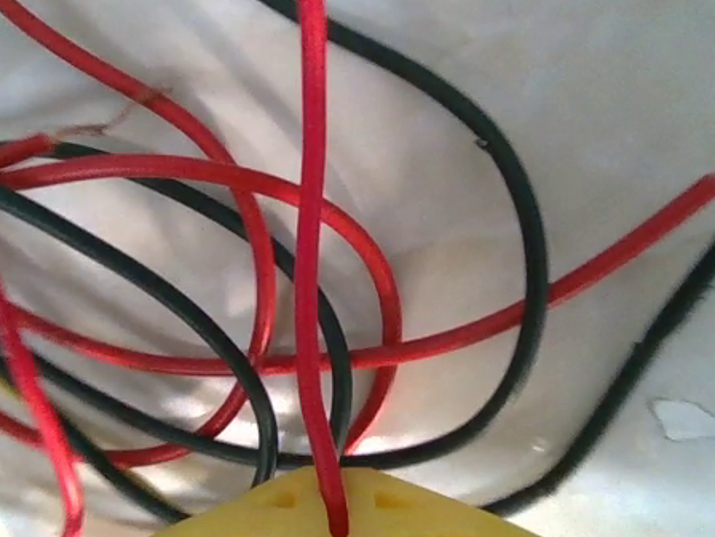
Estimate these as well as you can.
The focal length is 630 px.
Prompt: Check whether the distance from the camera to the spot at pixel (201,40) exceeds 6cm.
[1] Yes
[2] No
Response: 1

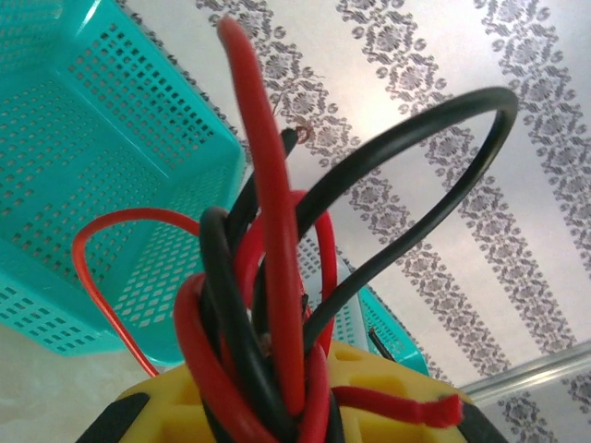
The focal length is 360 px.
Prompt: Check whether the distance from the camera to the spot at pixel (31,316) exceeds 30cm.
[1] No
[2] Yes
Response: 1

